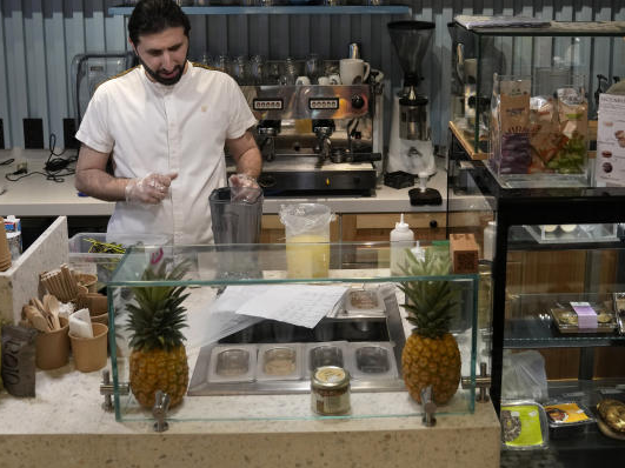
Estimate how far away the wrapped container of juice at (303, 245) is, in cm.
204.8
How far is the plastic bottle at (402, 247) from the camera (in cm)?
195.8
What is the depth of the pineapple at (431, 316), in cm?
184.9
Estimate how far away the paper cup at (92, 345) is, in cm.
206.1
